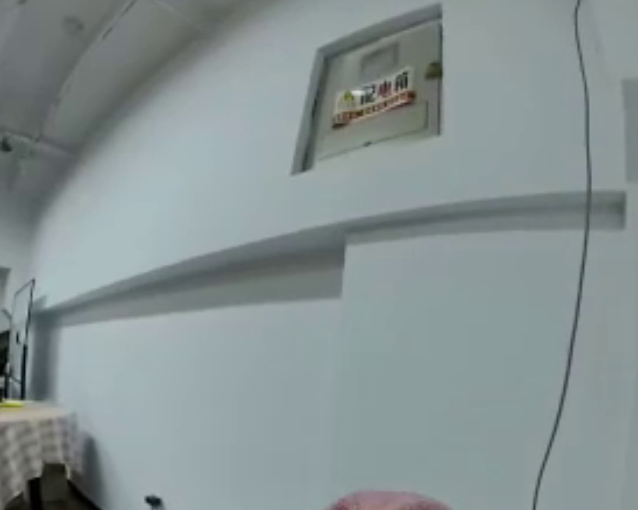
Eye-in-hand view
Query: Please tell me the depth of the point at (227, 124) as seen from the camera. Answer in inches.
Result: approx. 59.7 inches
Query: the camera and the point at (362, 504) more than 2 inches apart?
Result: yes
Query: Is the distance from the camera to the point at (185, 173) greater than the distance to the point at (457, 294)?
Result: yes
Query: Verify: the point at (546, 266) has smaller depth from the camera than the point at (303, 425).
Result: yes
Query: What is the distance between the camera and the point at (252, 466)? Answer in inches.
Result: approx. 41.5 inches
